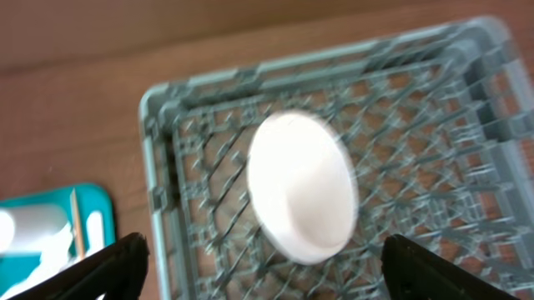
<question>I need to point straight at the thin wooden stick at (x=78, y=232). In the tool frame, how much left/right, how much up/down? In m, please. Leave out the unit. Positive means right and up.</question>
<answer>(-0.290, -0.220)</answer>
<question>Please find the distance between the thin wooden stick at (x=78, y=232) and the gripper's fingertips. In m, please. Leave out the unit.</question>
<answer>0.442</answer>
